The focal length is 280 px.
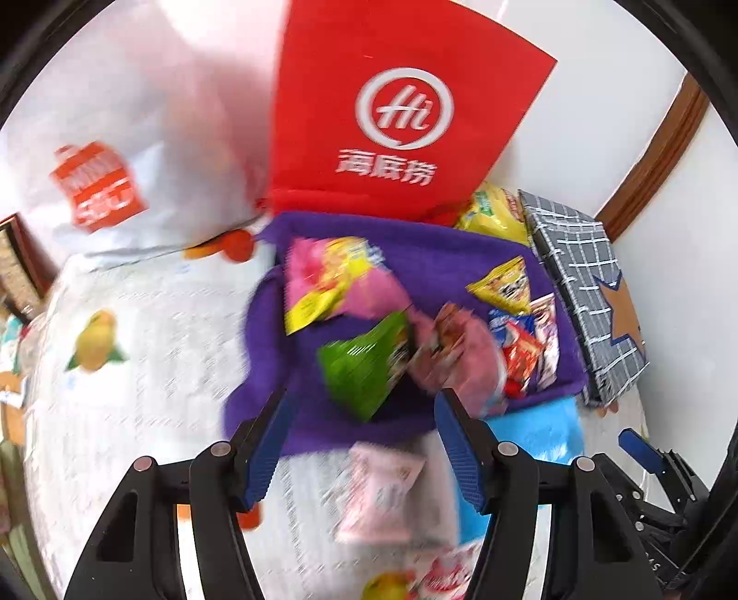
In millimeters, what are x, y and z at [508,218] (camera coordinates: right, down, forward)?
(210, -148, 353)

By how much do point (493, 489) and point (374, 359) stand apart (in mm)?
133

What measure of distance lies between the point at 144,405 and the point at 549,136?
0.62 m

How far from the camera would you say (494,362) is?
0.18 m

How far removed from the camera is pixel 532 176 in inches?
15.14

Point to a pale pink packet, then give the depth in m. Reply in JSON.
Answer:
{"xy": [383, 489], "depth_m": 0.176}

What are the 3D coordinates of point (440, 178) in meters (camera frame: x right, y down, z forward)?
(0.080, -0.148, 0.261)

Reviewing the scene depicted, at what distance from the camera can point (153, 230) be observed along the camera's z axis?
0.654 ft

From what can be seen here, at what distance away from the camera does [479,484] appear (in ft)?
0.21

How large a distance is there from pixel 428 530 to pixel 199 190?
33.5 centimetres

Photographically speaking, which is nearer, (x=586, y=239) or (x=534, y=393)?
(x=534, y=393)

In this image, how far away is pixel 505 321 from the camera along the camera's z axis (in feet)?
0.92

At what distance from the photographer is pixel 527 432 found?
0.17 metres

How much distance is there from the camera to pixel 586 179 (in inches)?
15.08

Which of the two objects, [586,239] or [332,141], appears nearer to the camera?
[332,141]

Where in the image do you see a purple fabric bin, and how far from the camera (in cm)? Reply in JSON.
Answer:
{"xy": [415, 252], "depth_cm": 30.9}

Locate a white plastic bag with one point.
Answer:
(116, 162)

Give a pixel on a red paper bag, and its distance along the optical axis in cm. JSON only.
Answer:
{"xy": [392, 116], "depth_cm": 19.8}

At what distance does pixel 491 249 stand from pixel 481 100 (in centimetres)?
19.0

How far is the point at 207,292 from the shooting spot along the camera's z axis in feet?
0.77

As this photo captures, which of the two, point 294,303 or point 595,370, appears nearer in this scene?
point 294,303
